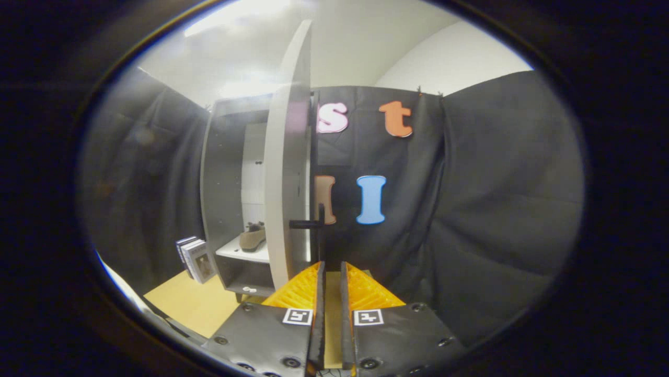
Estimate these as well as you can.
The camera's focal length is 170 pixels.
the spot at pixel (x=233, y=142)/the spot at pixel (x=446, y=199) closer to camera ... spot at pixel (x=233, y=142)
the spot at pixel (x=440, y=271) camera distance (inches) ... 30.0
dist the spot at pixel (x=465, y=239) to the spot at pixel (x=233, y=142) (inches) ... 46.0
